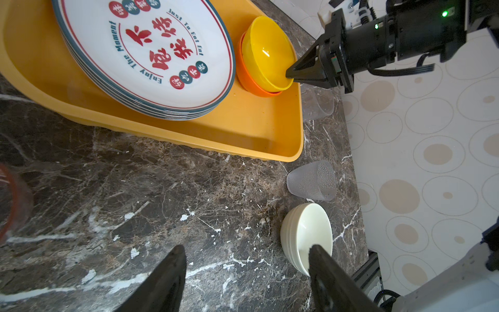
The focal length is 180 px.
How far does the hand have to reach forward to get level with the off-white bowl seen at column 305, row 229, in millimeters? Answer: 198 mm or so.
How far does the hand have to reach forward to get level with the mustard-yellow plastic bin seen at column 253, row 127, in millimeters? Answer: 273 mm or so.
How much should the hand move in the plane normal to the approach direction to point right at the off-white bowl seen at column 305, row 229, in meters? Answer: The gripper should go 0.124 m right and 0.201 m down.
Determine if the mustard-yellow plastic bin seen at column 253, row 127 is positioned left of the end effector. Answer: no
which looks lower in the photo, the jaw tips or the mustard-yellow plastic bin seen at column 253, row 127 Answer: The jaw tips are lower in the photo.
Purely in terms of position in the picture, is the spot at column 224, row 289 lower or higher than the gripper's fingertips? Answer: In the picture, the spot at column 224, row 289 appears lower than the gripper's fingertips.
